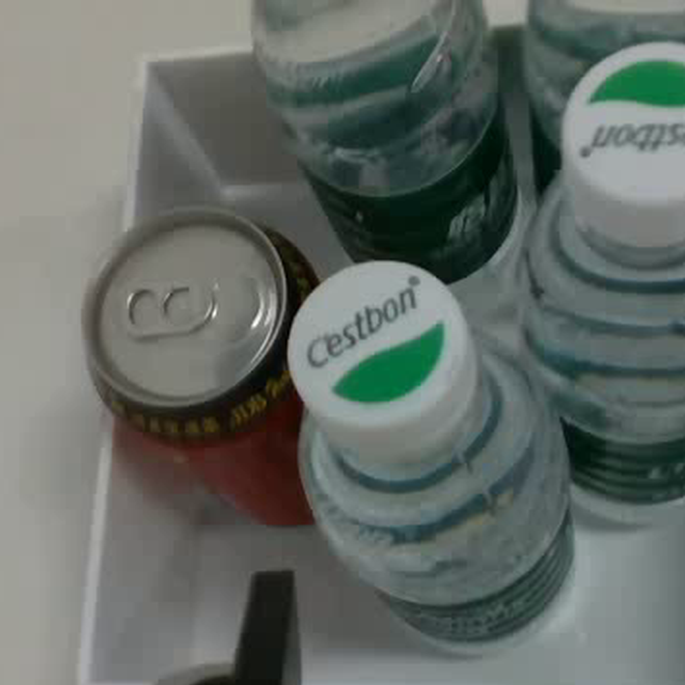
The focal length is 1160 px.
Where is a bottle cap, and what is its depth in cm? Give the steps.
Pixel: (657, 130)
Endpoints: (657, 43), (657, 246)
Apparent size = 246 - 43 = 203 px
Actual size ~ 3.5 cm
Distance = focal length * actual size / apparent size = 1160 * 3.5 / 203 = 20.0 cm
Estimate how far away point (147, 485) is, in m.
0.348
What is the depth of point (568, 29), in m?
0.264
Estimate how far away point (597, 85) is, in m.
0.206
